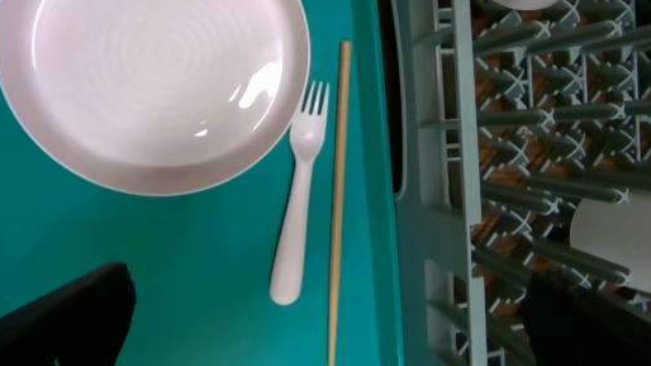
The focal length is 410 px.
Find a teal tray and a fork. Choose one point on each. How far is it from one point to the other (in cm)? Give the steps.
Teal tray: at (23, 226), depth ≈ 25.9 cm
Fork: at (308, 129), depth ≈ 29.2 cm
Gap in the image plane ≈ 19.0 cm
Depth gap = 29.2 - 25.9 = 3.3 cm
Straight-line distance = sqrt(gap in the image plane^2 + depth gap^2) = sqrt(19.0^2 + 3.3^2) = 19.3 cm
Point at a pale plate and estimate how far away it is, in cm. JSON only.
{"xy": [150, 34], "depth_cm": 26.9}
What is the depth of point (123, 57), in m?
0.27
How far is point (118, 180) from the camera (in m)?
0.25
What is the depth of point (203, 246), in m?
0.28
